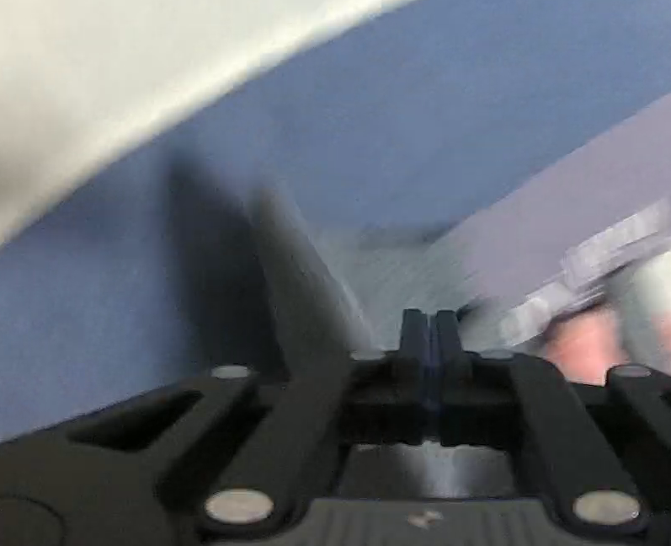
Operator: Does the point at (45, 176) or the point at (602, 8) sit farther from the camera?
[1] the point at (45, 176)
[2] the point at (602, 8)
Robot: [2] the point at (602, 8)
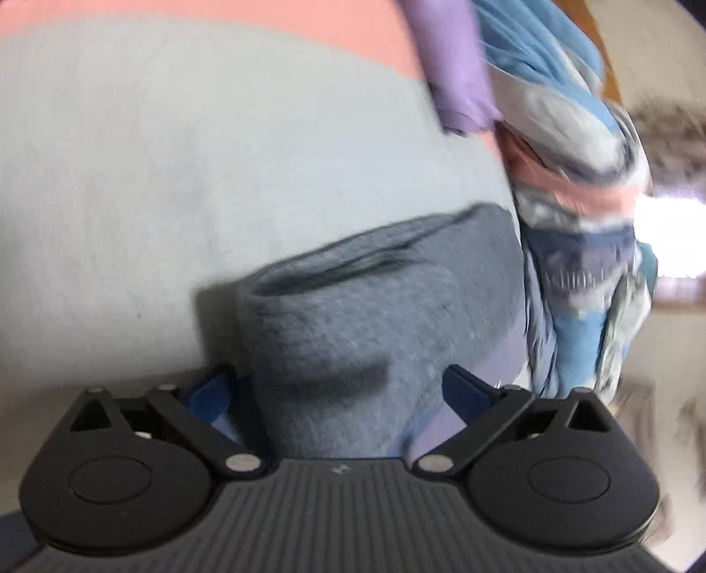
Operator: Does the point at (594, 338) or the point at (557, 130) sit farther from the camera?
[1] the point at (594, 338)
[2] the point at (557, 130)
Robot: [1] the point at (594, 338)
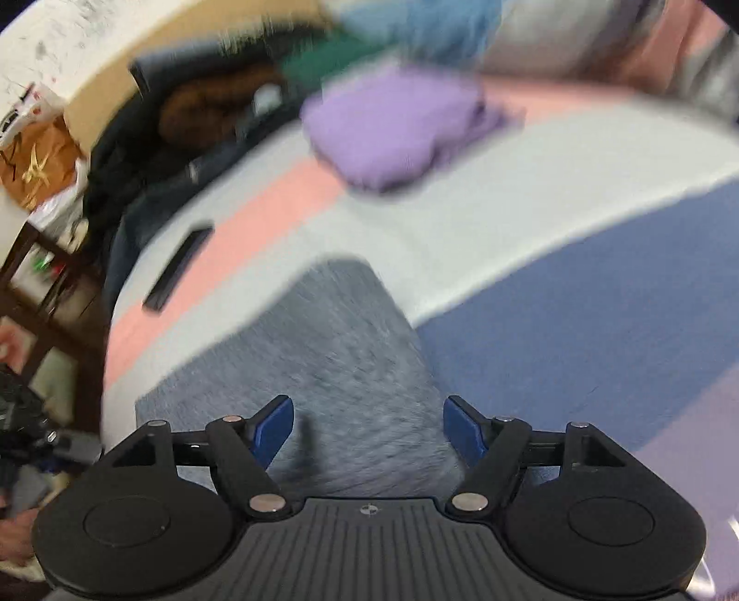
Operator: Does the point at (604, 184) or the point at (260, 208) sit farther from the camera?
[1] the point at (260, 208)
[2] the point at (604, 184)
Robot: [1] the point at (260, 208)
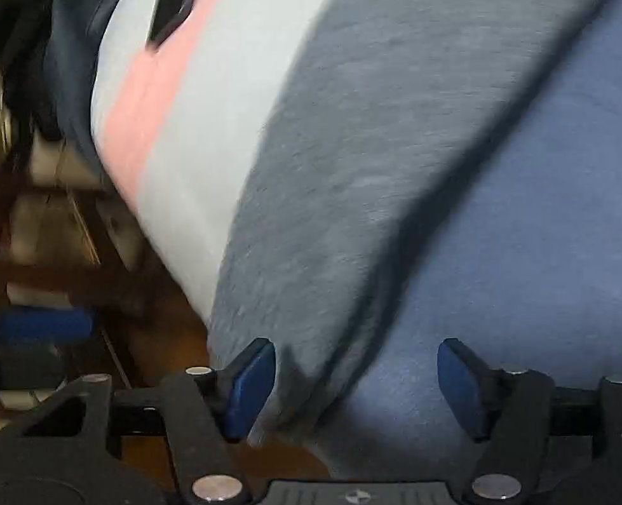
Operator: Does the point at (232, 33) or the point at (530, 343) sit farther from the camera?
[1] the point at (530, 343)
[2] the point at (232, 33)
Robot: [2] the point at (232, 33)
